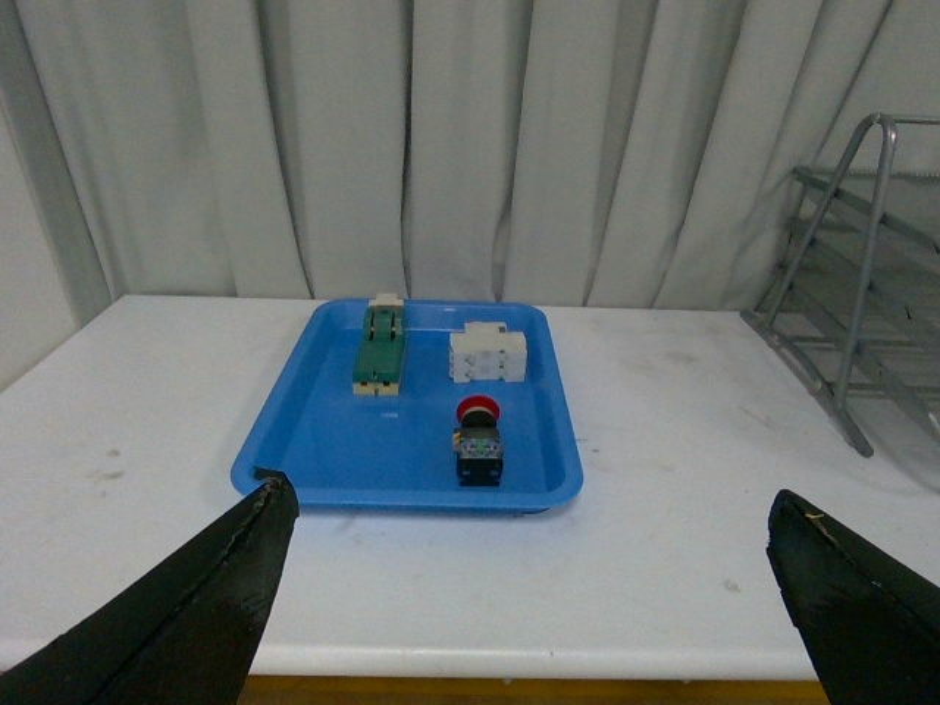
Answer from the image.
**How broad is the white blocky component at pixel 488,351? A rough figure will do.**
approximately 7 centimeters

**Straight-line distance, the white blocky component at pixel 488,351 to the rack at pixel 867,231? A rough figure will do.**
approximately 35 centimeters

